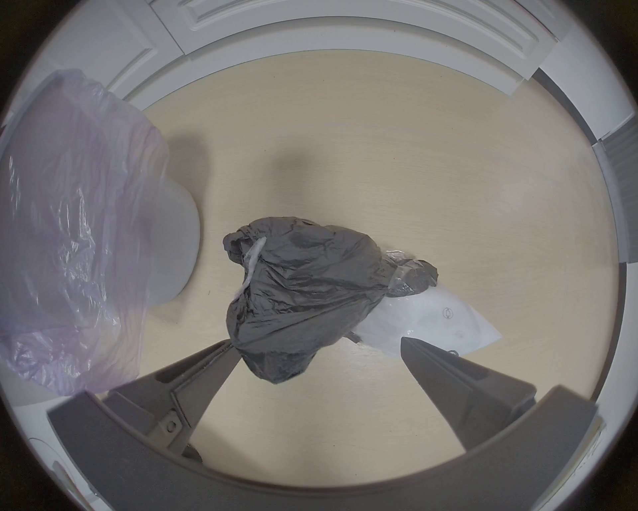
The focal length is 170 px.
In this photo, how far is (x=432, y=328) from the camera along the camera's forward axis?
0.096 metres

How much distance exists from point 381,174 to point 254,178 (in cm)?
16.0

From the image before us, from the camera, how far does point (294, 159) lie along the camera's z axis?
0.200 metres

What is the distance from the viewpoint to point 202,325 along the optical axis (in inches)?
7.58

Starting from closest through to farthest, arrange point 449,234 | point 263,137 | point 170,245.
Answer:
point 170,245, point 449,234, point 263,137

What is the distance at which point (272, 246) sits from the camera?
9.8cm

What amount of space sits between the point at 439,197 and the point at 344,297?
186 millimetres

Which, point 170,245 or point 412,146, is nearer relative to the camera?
point 170,245

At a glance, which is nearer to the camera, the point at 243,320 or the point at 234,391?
the point at 243,320

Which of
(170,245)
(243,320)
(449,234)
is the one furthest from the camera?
(449,234)

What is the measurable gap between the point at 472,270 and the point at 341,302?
19.4 cm

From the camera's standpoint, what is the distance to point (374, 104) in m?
0.197

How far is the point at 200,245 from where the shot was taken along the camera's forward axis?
20.5 centimetres

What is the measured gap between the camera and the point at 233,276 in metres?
0.195

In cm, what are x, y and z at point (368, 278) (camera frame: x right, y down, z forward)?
(3.0, 1.3, 10.0)

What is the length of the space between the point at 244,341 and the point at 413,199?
8.28 inches

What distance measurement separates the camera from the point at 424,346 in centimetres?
7.2

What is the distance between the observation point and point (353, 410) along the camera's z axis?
0.538 ft

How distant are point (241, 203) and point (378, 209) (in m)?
0.168

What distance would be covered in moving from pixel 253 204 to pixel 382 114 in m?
0.221

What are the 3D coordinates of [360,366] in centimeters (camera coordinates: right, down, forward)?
(4.7, 12.3, 17.0)

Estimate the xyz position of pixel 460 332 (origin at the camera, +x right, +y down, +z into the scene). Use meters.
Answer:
(0.096, 0.051, 0.090)
